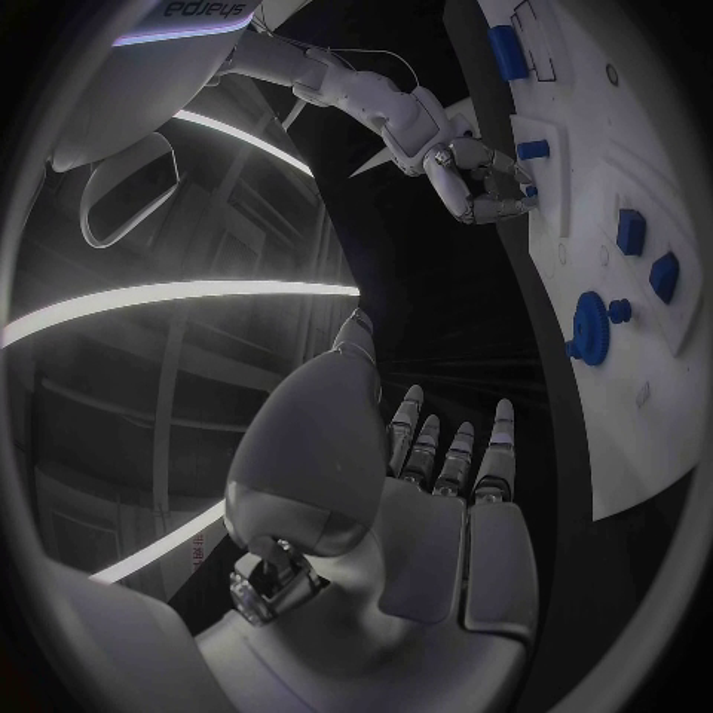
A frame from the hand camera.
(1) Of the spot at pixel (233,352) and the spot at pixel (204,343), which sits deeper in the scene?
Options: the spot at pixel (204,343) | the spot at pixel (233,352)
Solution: the spot at pixel (233,352)
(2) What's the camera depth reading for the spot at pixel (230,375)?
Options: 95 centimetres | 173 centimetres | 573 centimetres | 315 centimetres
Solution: 173 centimetres
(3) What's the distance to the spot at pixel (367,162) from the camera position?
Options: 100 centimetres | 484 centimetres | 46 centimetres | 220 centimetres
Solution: 100 centimetres
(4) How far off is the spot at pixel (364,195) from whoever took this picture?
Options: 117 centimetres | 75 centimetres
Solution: 117 centimetres
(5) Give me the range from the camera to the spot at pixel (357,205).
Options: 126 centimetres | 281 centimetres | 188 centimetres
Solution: 126 centimetres
